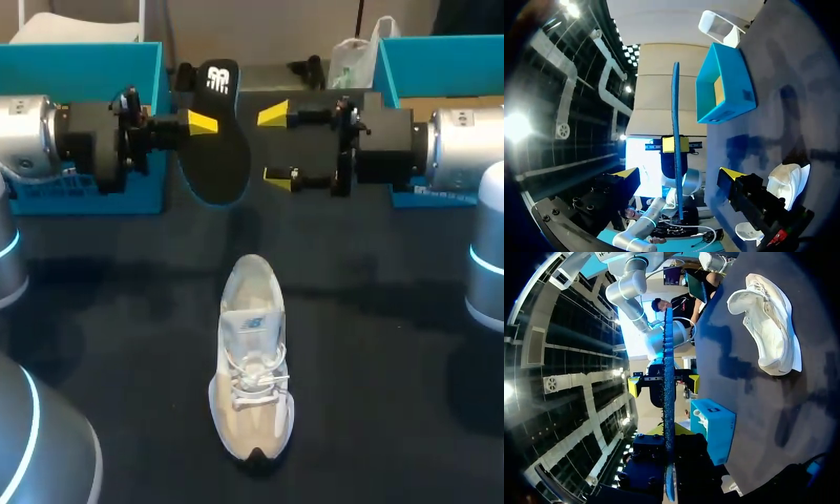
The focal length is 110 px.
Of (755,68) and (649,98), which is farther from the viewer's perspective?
(649,98)

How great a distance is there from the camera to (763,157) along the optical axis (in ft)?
0.937

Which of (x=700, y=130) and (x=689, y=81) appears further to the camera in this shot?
(x=689, y=81)

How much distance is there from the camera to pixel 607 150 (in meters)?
4.489

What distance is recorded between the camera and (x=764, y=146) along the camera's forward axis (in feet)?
0.940

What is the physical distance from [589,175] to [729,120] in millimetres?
5311

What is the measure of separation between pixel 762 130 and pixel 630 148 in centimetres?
183.7

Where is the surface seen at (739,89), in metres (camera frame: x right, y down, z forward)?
(0.210, -0.139, 0.325)

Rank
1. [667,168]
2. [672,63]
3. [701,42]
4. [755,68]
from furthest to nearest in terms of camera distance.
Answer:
1. [672,63]
2. [701,42]
3. [755,68]
4. [667,168]

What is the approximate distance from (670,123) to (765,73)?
6.129 feet

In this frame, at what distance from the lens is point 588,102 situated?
3191 millimetres

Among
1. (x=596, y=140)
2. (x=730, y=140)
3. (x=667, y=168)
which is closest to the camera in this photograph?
(x=667, y=168)

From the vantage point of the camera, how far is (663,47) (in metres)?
2.011

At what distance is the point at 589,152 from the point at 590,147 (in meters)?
0.230

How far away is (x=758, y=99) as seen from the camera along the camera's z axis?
31.3 cm

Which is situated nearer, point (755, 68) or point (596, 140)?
point (755, 68)

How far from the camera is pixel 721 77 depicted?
1.062 ft

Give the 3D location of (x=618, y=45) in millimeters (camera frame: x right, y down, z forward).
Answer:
(-2614, -3604, 3186)

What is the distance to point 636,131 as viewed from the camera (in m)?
1.877

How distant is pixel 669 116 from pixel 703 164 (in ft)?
3.805

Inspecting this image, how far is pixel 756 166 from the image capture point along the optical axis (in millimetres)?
311

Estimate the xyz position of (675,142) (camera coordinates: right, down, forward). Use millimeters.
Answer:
(-5, 17, 141)

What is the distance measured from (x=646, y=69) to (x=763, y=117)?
8.272 ft
